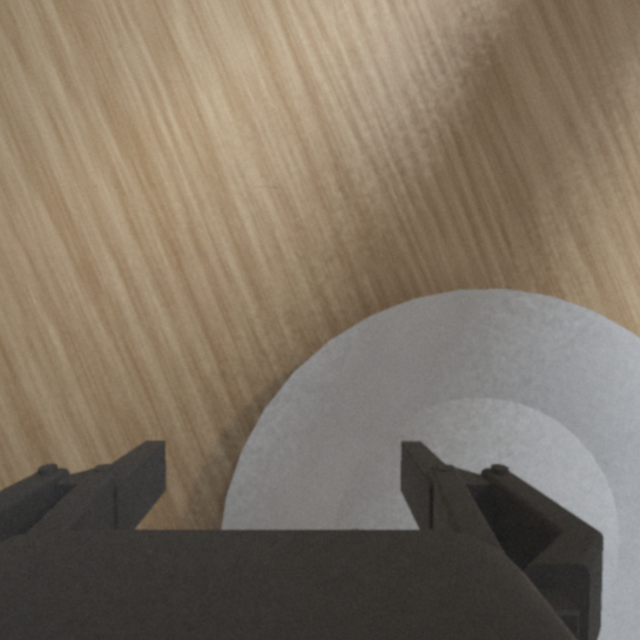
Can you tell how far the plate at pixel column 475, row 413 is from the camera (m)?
0.190 m
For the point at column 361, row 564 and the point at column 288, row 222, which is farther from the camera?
the point at column 288, row 222
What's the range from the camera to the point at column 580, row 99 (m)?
0.195 m
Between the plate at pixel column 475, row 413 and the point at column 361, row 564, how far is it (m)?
0.155 m
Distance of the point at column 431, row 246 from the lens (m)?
0.193 m
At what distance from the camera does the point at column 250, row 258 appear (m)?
0.190 m
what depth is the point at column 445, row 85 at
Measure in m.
0.193 m
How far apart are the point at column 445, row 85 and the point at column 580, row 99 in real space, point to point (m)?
0.066 m
